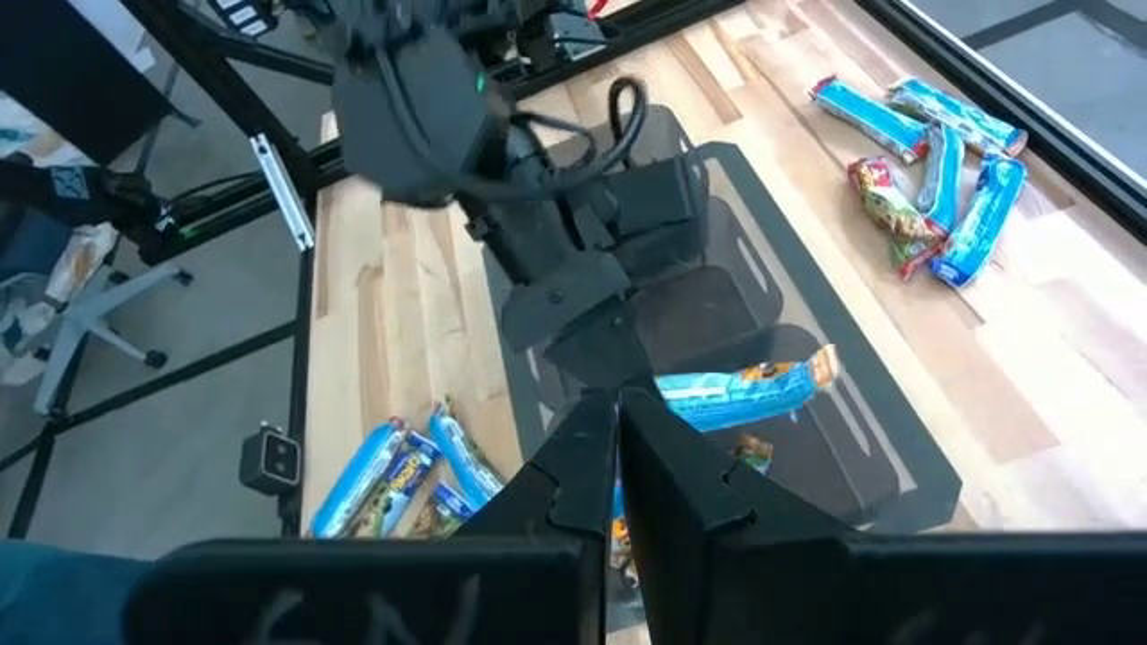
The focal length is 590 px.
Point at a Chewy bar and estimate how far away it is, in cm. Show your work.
Pixel: (889, 128)
Opposite edges: (820, 81), (925, 150)
Apparent span = √((925 - 820)² + (150 - 81)²) = 126 px
Actual span ≈ 12.6 cm
Depth = focal length · actual span / apparent span = 590 · 12.6 / 126 = 59.0 cm
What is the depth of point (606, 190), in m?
0.302
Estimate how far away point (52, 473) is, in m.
1.915
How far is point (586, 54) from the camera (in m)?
0.755
